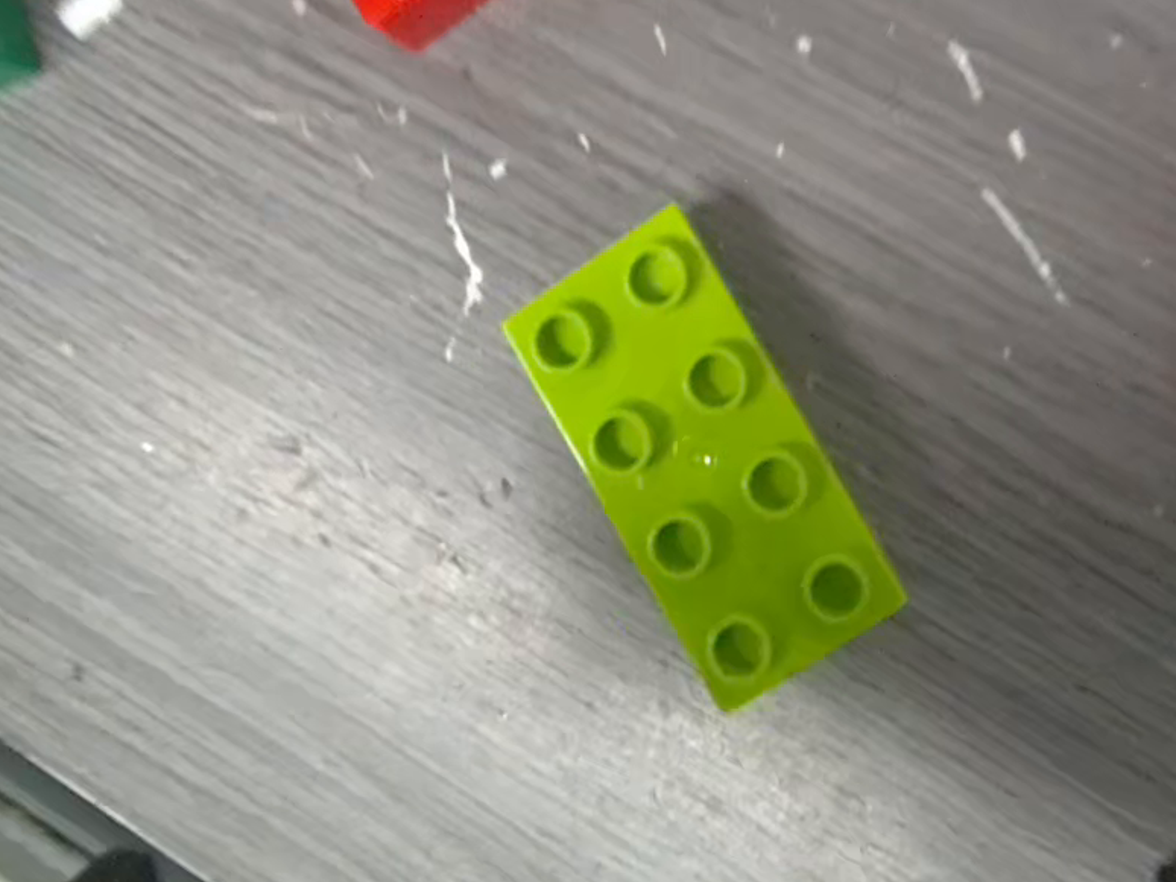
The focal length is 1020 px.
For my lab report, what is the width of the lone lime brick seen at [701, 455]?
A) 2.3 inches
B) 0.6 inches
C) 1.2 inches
C)
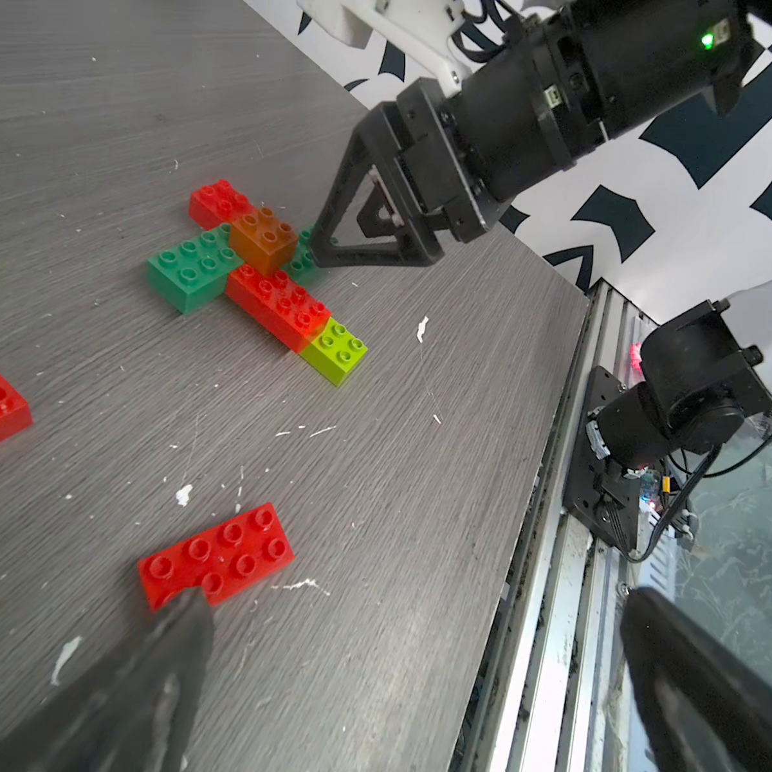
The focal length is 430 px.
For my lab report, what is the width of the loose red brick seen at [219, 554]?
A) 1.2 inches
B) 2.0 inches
A)
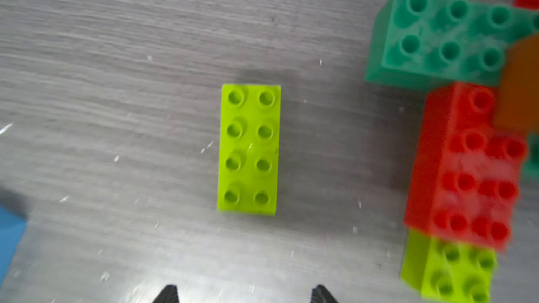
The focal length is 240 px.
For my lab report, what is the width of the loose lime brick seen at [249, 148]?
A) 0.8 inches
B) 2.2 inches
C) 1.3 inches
C)
